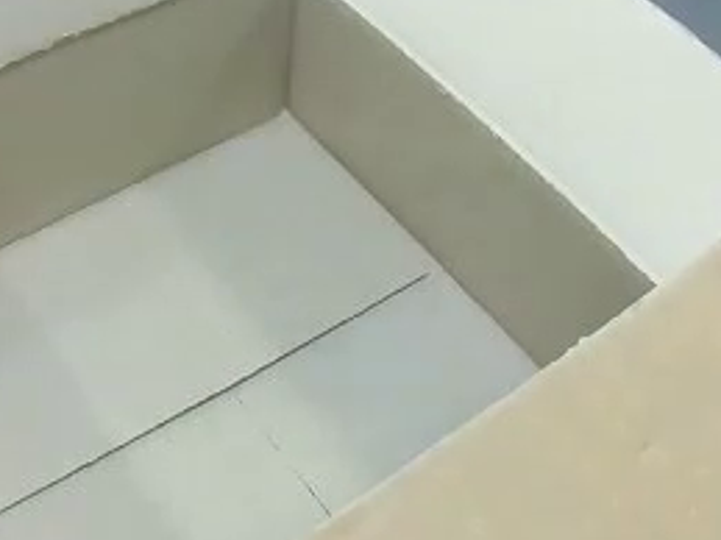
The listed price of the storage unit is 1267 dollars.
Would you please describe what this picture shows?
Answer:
It shows a close view into the corner of a pale, box-like recess with straight walls and a light bottom marked by a long dark line.
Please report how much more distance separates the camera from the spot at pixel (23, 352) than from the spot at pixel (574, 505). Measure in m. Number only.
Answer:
0.164
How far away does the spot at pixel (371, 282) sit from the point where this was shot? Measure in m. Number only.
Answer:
0.476
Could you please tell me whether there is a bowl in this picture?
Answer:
No, there is no bowl in view.
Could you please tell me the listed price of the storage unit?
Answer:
The listed price is 1267 dollars.
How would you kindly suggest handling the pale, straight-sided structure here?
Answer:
Hold it gently by its sides.
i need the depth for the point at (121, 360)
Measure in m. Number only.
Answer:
0.431
